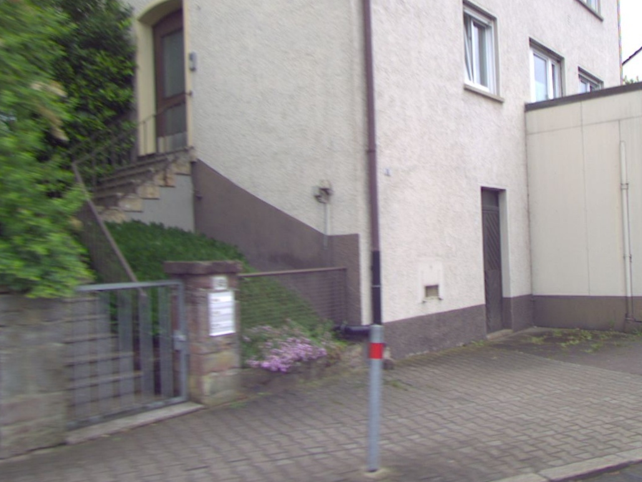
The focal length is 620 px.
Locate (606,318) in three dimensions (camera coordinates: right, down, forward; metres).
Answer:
(4.76, 1.24, 10.02)

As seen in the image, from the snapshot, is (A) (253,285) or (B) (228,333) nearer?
(B) (228,333)

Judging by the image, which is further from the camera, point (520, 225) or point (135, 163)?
point (520, 225)

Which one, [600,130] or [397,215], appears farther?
[600,130]

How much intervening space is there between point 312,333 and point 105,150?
17.6ft

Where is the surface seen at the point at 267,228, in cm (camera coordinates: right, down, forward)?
(-71, -16, 843)

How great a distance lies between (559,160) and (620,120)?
3.83 feet

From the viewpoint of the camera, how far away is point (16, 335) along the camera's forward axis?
4475 mm

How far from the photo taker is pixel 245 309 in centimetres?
689

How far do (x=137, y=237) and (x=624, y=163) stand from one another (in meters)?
7.55

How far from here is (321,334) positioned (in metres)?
6.98

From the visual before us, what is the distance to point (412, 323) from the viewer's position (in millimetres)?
8023

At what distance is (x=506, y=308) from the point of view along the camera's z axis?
405 inches

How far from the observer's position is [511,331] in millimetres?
9932

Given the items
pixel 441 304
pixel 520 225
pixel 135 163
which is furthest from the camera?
pixel 520 225

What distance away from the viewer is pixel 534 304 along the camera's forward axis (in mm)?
10781

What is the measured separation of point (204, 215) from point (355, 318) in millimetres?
3150

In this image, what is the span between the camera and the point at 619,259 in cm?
989

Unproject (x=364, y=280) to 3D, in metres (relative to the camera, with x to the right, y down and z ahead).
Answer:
(0.52, 0.45, 7.34)

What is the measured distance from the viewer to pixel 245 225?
8709 millimetres

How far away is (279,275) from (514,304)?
4375 millimetres

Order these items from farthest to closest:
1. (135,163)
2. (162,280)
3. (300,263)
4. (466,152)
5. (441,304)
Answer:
(135,163)
(466,152)
(441,304)
(300,263)
(162,280)

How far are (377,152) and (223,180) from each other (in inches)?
101
